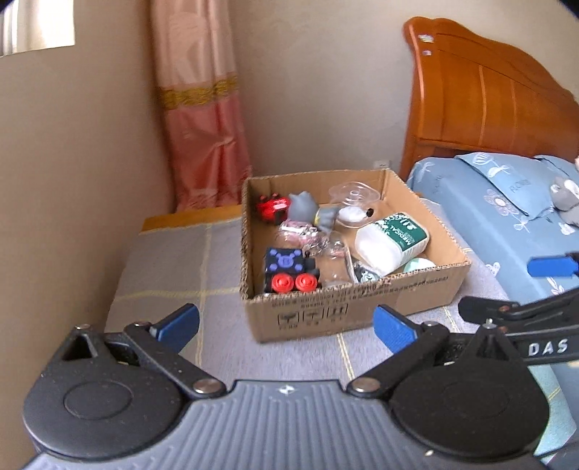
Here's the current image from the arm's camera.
Looking through the camera, the spot at pixel column 435, row 264 is about 32 centimetres away.
The straight-line distance between the spot at pixel column 106, row 61 and the spot at pixel column 436, row 111 is 107 centimetres.
Of the spot at pixel column 436, row 111 and the spot at pixel column 408, row 257, the more remote from the camera is the spot at pixel column 436, row 111.
